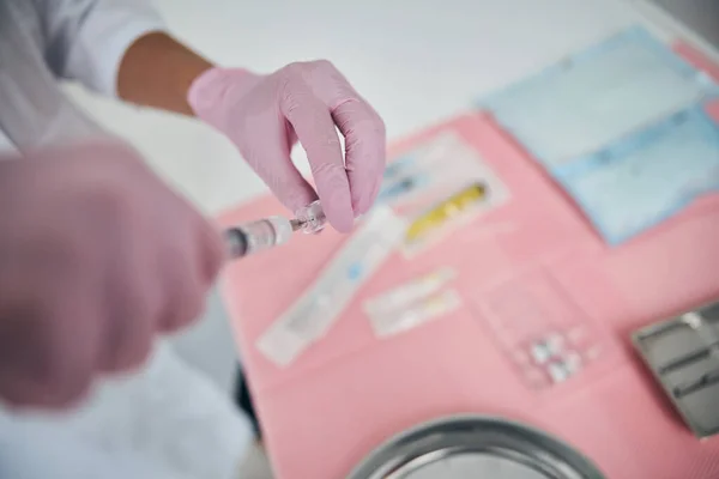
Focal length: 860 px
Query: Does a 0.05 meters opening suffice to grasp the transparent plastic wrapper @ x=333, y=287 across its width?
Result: Yes.
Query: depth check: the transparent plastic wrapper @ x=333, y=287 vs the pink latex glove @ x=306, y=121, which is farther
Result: The transparent plastic wrapper.
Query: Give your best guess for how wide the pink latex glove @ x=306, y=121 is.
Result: 0.10 meters.
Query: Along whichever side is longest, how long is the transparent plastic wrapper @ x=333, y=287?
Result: 0.18 meters.
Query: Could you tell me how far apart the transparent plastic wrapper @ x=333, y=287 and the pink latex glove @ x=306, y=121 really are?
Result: 0.20 meters.
